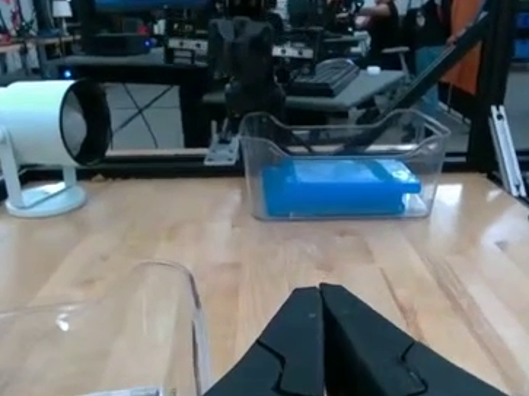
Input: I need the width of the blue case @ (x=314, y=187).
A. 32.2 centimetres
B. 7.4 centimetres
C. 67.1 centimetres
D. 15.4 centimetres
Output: B. 7.4 centimetres
